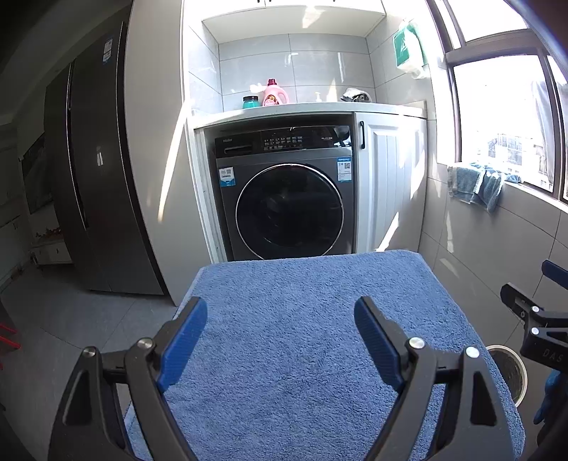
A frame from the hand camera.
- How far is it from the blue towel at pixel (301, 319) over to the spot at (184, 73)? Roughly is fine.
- About 99 centimetres.
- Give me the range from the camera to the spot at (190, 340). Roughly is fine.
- It's 9 centimetres away.
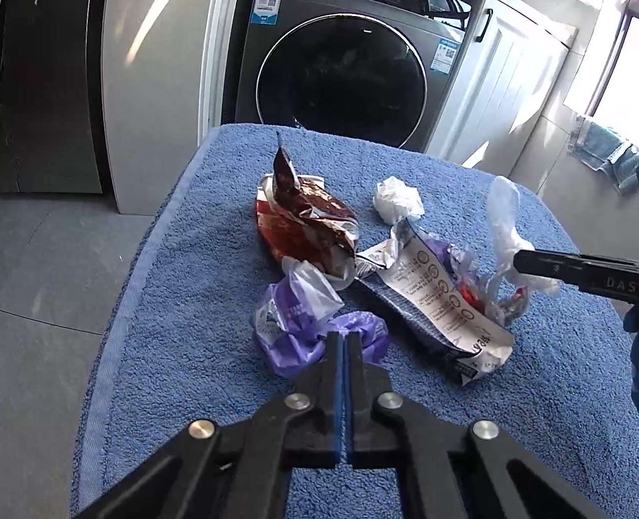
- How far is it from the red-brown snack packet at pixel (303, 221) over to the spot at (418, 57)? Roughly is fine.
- About 77 centimetres.
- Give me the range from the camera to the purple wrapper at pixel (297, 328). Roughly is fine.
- It's 15 centimetres away.
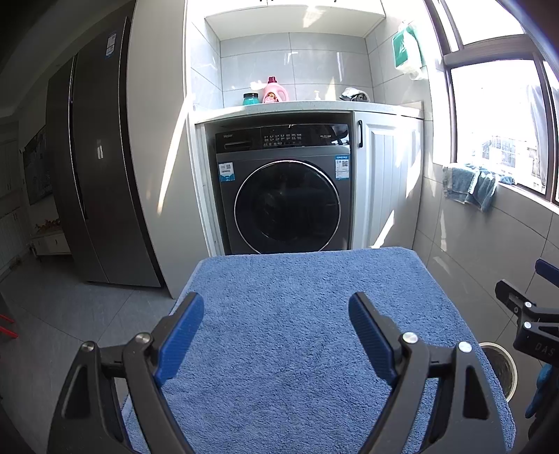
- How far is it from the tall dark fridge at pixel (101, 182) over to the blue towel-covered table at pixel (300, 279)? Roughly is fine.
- About 120 centimetres.
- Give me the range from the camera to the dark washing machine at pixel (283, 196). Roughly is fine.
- It's 92 centimetres away.
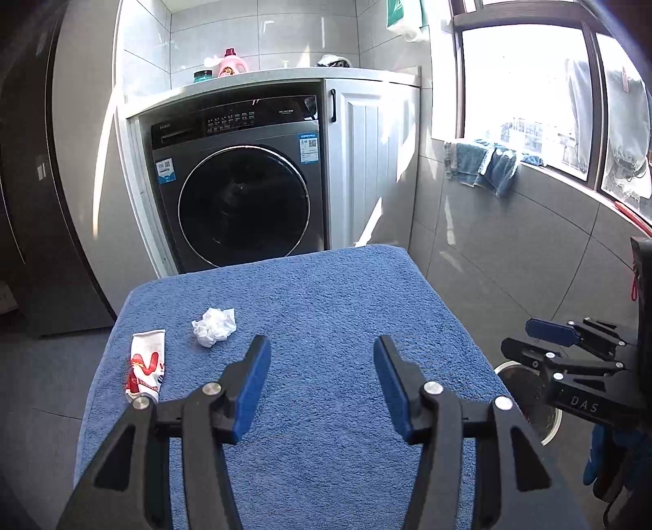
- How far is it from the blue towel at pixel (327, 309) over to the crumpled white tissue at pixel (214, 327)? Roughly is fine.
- About 17 centimetres.
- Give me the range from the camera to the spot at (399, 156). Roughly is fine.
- It's 91 centimetres away.
